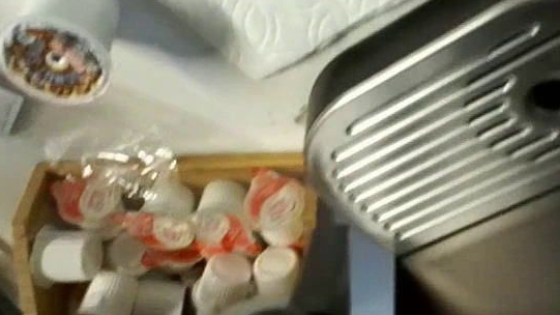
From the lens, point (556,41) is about 0.324m away.
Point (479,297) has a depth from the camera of 0.407m.
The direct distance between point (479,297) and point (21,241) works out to 0.259m.
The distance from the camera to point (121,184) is 0.464m.
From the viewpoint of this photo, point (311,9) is 0.371m away.
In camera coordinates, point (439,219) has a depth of 0.434m.
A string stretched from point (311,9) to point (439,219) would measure 0.146m.
